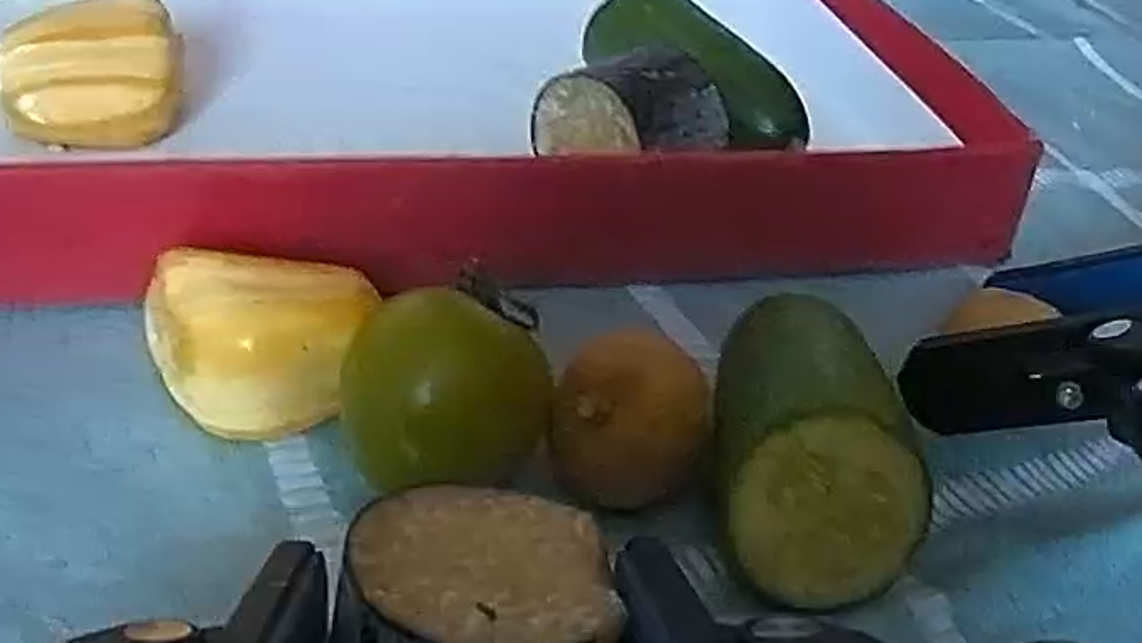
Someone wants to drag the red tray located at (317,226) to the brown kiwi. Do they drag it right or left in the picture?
Right.
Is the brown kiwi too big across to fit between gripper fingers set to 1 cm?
Yes.
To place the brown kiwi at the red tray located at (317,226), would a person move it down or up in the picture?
Up.
